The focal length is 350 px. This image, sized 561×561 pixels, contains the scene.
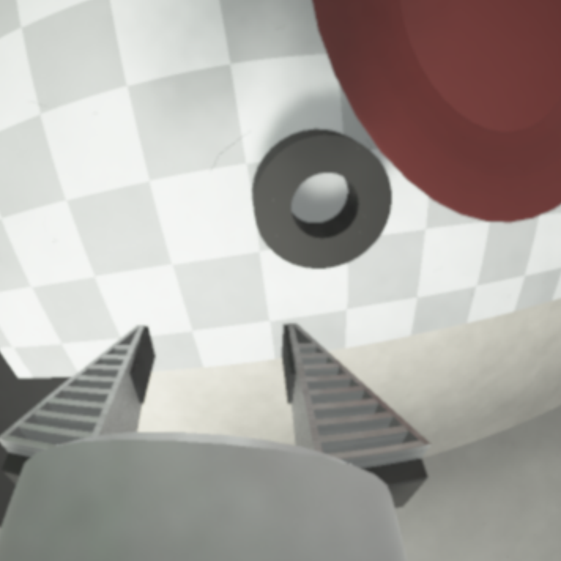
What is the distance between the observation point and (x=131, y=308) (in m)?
0.198

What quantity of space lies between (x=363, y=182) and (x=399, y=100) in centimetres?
4.3

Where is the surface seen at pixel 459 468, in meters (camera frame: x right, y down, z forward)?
(0.265, 0.270, 0.417)

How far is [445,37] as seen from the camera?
5.15 inches

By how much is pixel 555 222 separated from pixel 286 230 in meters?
0.204

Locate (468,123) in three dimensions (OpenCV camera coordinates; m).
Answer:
(0.101, -0.081, 0.155)

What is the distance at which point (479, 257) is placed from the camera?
0.208 m

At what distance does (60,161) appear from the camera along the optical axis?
0.146 m

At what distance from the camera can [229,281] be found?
196 millimetres

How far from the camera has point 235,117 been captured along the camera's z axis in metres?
0.149

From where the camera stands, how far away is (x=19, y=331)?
19.9cm

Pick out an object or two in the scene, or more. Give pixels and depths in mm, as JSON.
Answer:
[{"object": "plate", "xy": [467, 24], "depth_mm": 127}]

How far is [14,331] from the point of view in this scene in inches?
7.82
